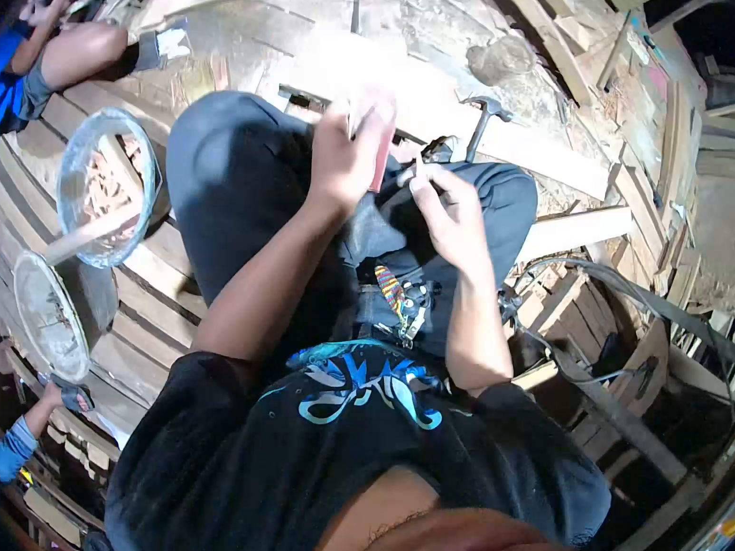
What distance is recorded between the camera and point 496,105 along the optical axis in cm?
54.8

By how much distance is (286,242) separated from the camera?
27.4cm

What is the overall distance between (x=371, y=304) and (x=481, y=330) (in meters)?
0.161

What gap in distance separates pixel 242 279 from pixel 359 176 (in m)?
0.159

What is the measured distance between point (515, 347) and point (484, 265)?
1.984 feet

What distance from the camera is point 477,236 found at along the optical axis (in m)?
0.286

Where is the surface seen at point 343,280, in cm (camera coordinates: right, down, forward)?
(-3.4, 0.7, 42.2)

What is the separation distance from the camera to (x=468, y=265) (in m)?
0.293

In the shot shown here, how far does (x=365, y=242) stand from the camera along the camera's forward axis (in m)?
0.465

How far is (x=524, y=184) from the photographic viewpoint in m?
0.416

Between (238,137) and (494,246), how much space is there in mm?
385

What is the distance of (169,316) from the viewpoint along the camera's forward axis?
56.1 centimetres

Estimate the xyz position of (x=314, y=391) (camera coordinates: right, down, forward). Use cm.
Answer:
(-5.1, 11.1, 26.1)

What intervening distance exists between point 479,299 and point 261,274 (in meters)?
0.238

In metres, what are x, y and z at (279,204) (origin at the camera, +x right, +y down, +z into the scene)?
(-0.087, -0.069, 0.270)

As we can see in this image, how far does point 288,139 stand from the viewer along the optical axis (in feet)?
0.797

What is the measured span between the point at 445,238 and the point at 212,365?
271mm

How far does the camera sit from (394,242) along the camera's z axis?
1.561ft
